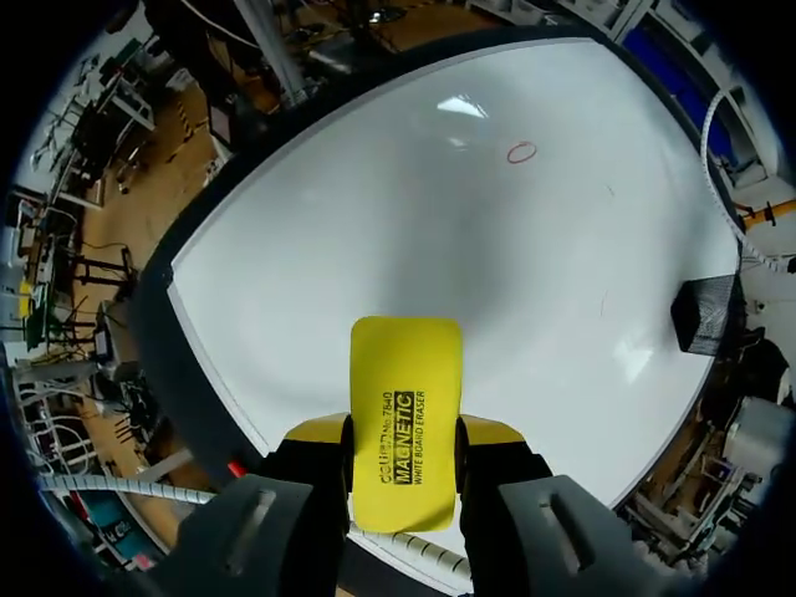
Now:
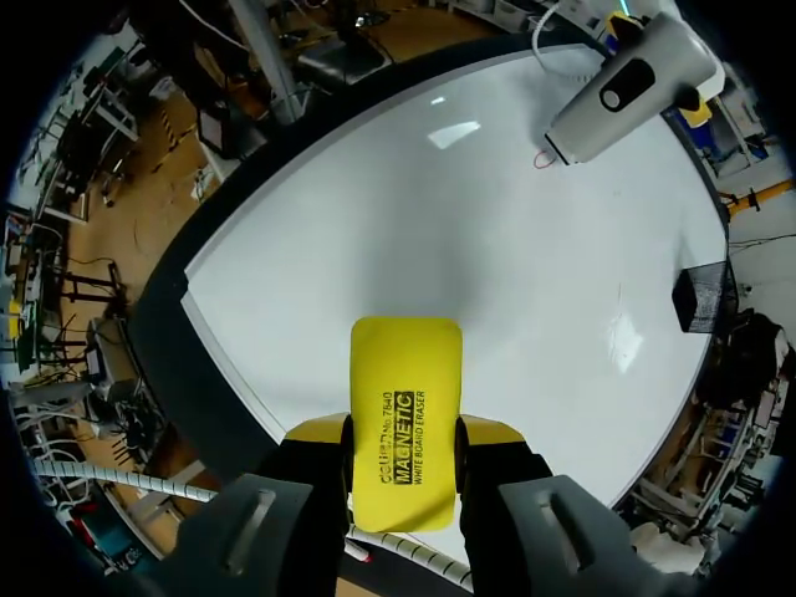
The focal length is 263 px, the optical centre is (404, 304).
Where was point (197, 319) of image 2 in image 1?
[180, 309]
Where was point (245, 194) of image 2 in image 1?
[224, 196]
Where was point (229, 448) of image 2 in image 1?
[204, 431]
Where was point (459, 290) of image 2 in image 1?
[414, 295]
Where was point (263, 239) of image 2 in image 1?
[235, 239]
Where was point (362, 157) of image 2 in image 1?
[328, 157]
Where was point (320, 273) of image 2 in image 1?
[281, 273]
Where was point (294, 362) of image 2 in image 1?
[256, 356]
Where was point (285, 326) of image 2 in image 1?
[250, 322]
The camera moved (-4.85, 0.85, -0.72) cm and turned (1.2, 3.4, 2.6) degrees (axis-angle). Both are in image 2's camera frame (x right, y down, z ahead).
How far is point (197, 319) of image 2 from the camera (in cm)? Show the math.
Match in image 1: (180, 309)
Lens distortion: too large to triangulate
Estimated depth ≈ 19.8 cm
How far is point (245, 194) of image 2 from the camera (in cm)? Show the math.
Match in image 1: (224, 196)
Lens distortion: too large to triangulate
Estimated depth ≈ 20.7 cm
